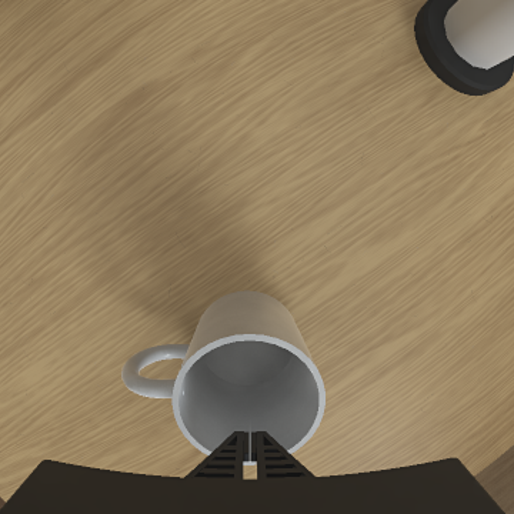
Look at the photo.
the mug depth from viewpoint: 0.256 metres
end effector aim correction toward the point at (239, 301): left by 0.006 metres, then up by 0.033 metres
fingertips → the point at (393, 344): 0.169 metres
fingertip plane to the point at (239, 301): 0.095 metres
